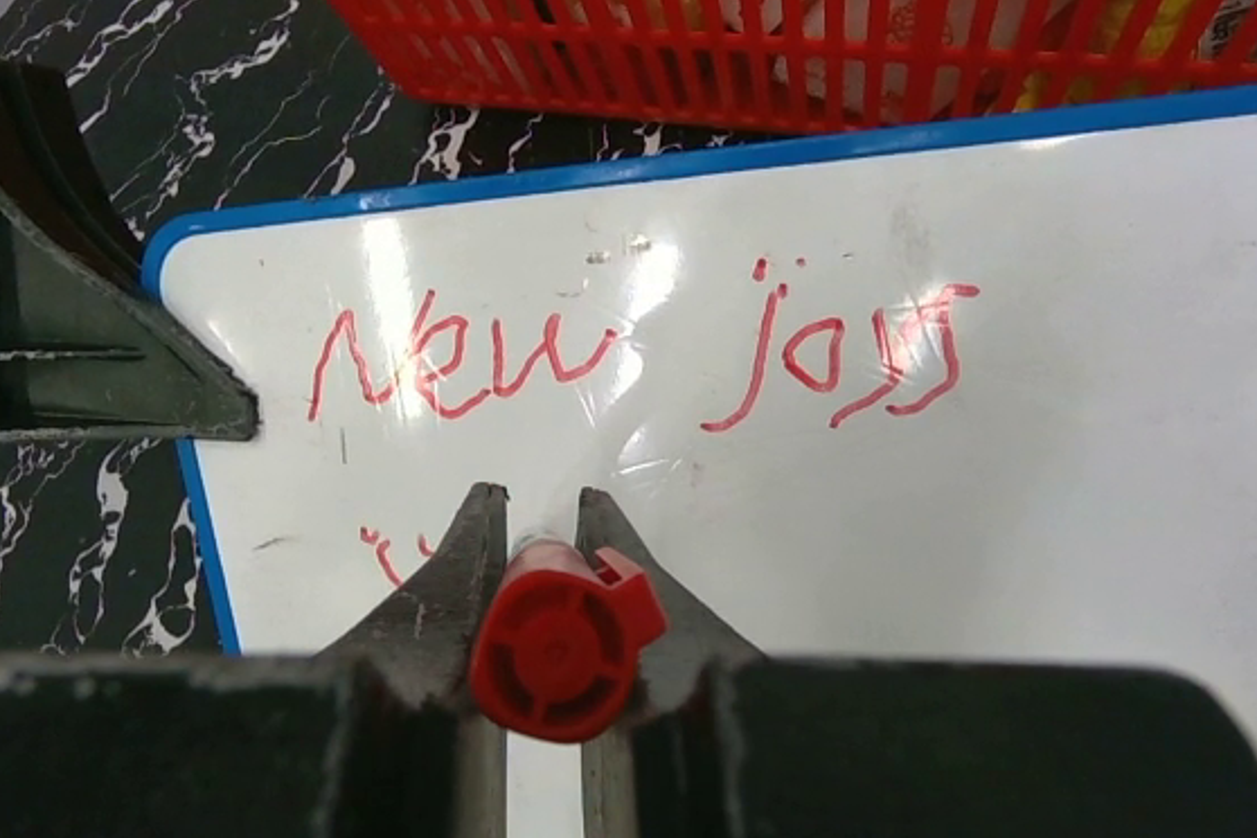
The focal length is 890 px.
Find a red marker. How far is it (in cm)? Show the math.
Location: (568, 622)
Edge pixels: (489, 608), (636, 672)
Span in pixels = √((636 - 489)² + (672 - 608)²) = 160 px
Physical span ≈ 1.4 cm
Depth = focal length × physical span / span in pixels = 890 × 1.4 / 160 = 7.8 cm
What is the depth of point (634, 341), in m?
0.218
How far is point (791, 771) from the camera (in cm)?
3.2
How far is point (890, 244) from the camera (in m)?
0.197
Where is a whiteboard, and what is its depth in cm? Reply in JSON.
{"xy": [920, 393], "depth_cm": 20.3}
